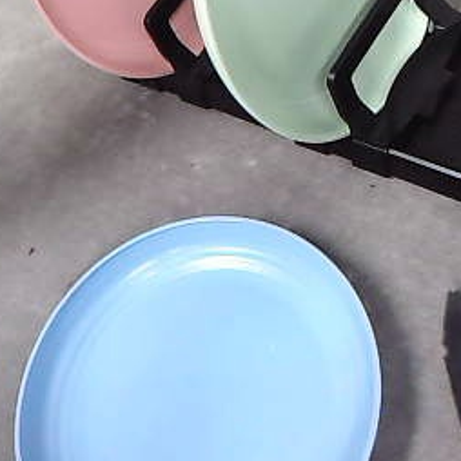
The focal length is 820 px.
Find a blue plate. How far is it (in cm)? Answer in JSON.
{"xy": [202, 391], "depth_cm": 43.6}
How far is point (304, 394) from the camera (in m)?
0.416
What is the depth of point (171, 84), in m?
0.582
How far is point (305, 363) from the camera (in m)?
0.425
